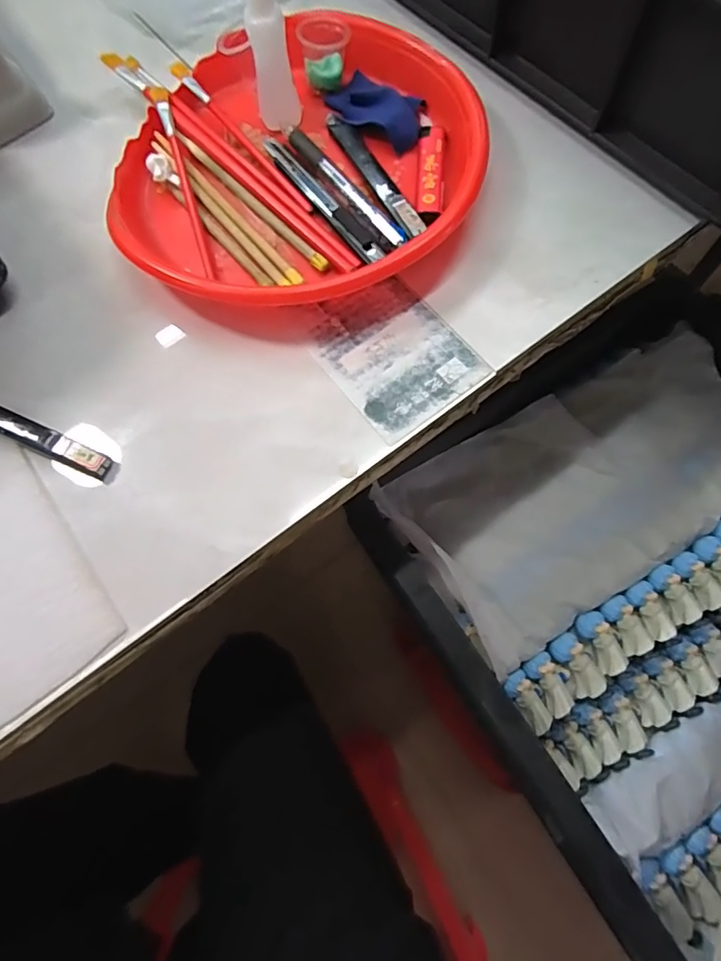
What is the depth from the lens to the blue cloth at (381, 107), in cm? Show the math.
Opposite edges: (328, 92), (416, 145)
True span across the line of sight ≈ 7.5 cm
Span in pixels = √((416 − 328)² + (145 − 92)²) = 103 px
Focal length ≈ 500 px
Depth = focal length × true span ÷ span in pixels = 500 × 7.5 ÷ 103 = 36.4 cm
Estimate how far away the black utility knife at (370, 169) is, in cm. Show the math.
Opposite edges: (330, 115), (419, 235)
True span across the line of sight ≈ 10.2 cm
Span in pixels = √((419 − 330)² + (235 − 115)²) = 149 px
Depth = focal length × true span ÷ span in pixels = 500 × 10.2 ÷ 149 = 34.2 cm
